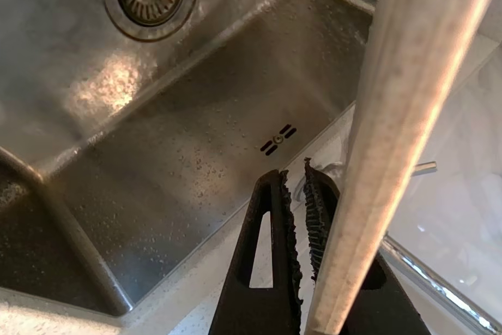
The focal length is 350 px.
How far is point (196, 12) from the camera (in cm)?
42.9
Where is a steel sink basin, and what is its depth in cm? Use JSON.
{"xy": [100, 138], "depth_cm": 43.2}
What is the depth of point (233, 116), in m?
0.43
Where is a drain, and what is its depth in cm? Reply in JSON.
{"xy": [149, 16], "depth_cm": 39.0}
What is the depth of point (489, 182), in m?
0.47
